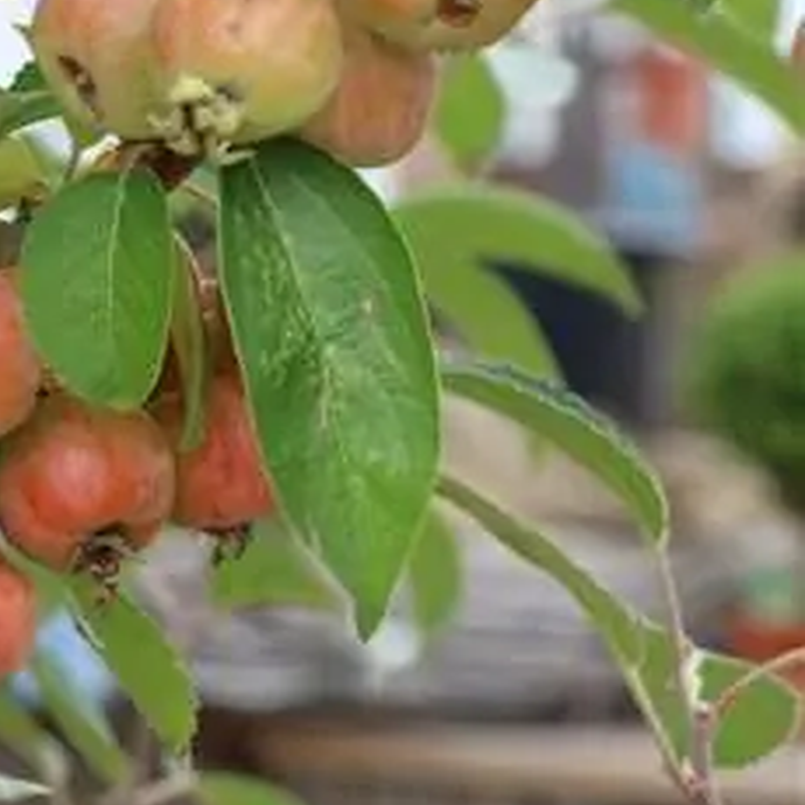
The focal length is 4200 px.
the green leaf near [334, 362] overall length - 7 centimeters
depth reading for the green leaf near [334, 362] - 57 centimeters
